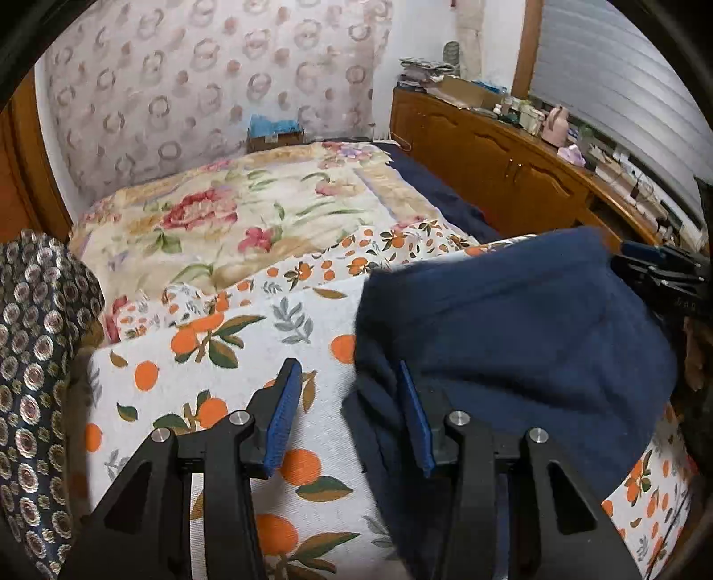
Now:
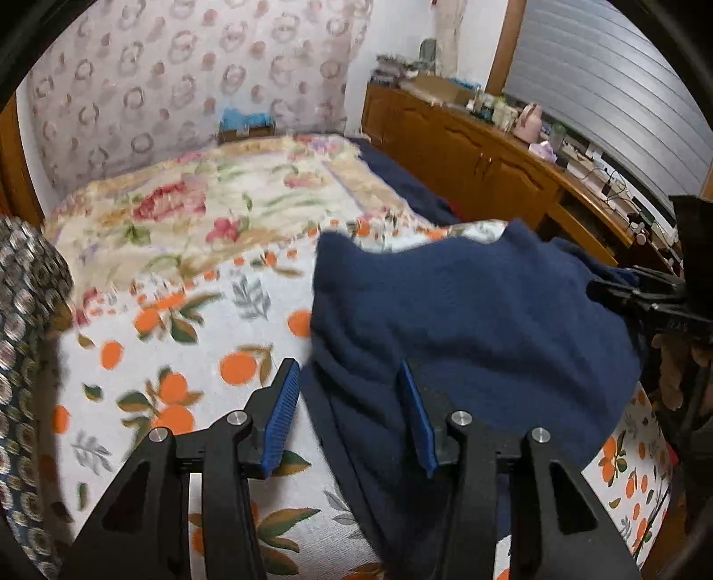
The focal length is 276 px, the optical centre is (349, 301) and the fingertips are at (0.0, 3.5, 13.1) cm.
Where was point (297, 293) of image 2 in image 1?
[340, 315]
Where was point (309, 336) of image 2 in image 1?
[352, 362]
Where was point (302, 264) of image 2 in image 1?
[343, 285]
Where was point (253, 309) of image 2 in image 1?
[295, 333]
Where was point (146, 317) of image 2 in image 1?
[182, 338]
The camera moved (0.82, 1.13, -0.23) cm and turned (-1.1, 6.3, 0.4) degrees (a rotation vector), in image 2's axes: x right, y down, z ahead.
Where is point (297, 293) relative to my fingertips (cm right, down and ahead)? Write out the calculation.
Match in image 1: (340, 315)
Lens distortion: small
Without the rotation = (340, 315) rotated by (1.1, -6.3, -0.4) degrees = (309, 310)
Shift in y = 310 − 293 = 17 px
Pixels from centre = 310 − 301 = 9 px
Depth = (focal length × move down − pixels from centre × move ahead) ÷ shift = (276 × 1.13 − 9 × (-0.23)) ÷ 17 = (311.88 − (-2.07)) ÷ 17 = 313.95 ÷ 17 = 18.5 cm
Right of the camera = (x − centre x) × depth ÷ focal length = (297 − 349) × 18.5 ÷ 276 = -3.5 cm
Down from the camera = (y − centre y) × depth ÷ focal length = (293 − 301) × 18.5 ÷ 276 = -0.5 cm
From the fingertips = (right, down, depth) − fingertips = (-3.5, -0.5, 18.5) − (0.0, 3.5, 13.1) = (-3.5, -4.0, 5.4) cm
Would the fingertips close on that exact spot? no
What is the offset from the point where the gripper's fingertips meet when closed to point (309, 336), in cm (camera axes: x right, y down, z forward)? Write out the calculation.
Match in image 1: (352, 362)
Lens distortion: small
Without the rotation = (352, 362) rotated by (1.1, -6.3, -0.4) degrees = (322, 357)
Shift in y = 357 − 336 = 21 px
Pixels from centre = 357 − 301 = 56 px
Depth = (focal length × move down − pixels from centre × move ahead) ÷ shift = (276 × 1.13 − 56 × (-0.23)) ÷ 21 = (311.88 − (-12.88)) ÷ 21 = 324.76 ÷ 21 = 15.5 cm
Right of the camera = (x − centre x) × depth ÷ focal length = (309 − 349) × 15.5 ÷ 276 = -2.2 cm
Down from the camera = (y − centre y) × depth ÷ focal length = (336 − 301) × 15.5 ÷ 276 = 2.0 cm
From the fingertips = (right, down, depth) − fingertips = (-2.2, 2.0, 15.5) − (0.0, 3.5, 13.1) = (-2.2, -1.5, 2.4) cm
Would the fingertips close on that exact spot? no
